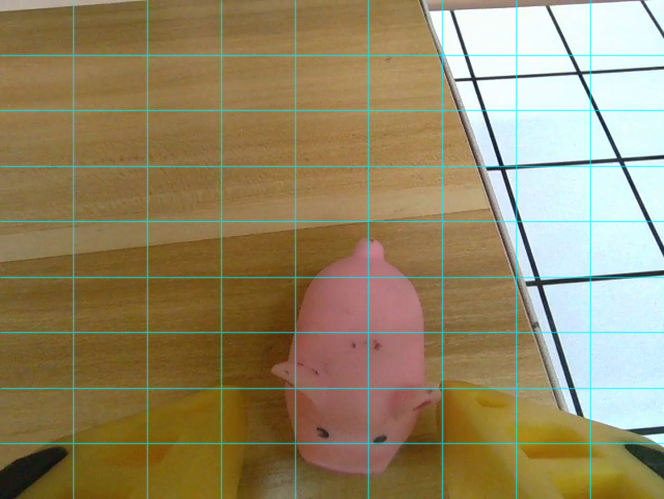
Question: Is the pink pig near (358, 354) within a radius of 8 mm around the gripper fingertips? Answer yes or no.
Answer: No

